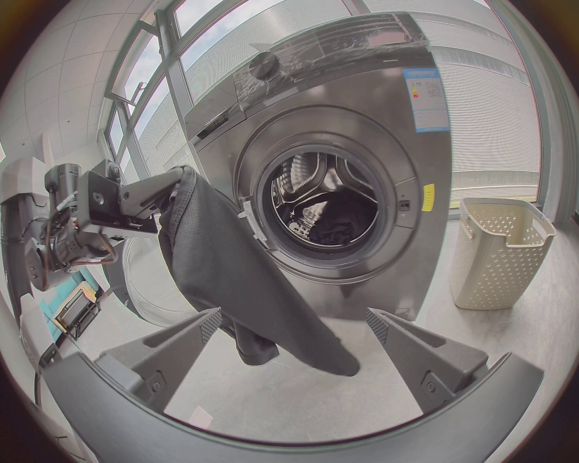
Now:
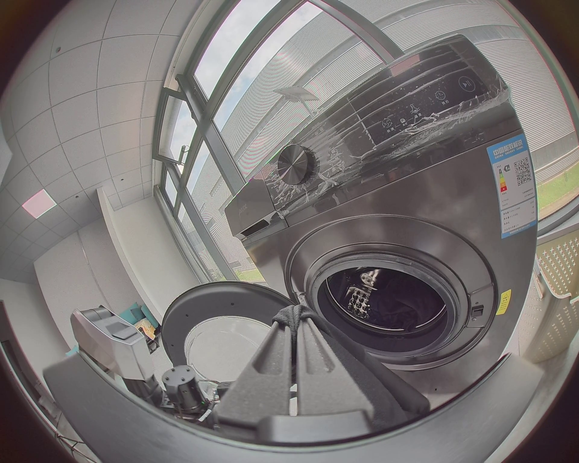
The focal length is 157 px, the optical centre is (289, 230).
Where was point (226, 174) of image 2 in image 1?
[182, 115]
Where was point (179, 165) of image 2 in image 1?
[130, 105]
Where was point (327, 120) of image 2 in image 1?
[294, 40]
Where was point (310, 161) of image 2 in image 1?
[276, 63]
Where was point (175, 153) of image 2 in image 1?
[129, 91]
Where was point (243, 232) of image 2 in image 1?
[199, 134]
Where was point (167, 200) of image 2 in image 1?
[111, 147]
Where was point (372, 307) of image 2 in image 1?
[313, 230]
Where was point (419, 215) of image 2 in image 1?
[350, 106]
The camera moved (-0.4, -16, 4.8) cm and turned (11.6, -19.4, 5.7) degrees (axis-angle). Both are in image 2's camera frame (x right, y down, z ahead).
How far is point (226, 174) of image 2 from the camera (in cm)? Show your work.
In image 1: (182, 115)
Lens distortion: too large to triangulate
Estimated depth ~ 133.0 cm
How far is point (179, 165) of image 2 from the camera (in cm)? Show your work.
In image 1: (130, 105)
Lens distortion: too large to triangulate
Estimated depth ~ 214.6 cm
